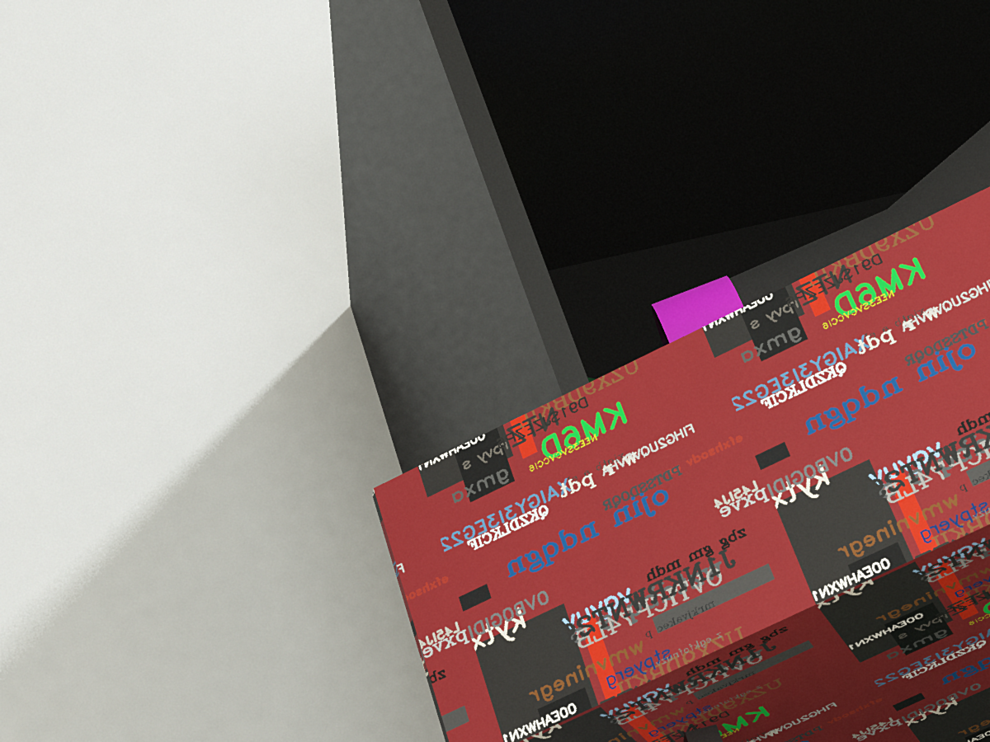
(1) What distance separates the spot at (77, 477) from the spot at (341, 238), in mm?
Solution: 109
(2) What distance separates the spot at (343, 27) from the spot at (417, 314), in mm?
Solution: 74
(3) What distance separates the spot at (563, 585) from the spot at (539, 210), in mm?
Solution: 318
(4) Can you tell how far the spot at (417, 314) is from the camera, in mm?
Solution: 580
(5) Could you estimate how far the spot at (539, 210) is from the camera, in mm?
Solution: 693
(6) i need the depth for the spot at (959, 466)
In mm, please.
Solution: 367
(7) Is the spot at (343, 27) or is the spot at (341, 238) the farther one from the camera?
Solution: spot at (341, 238)
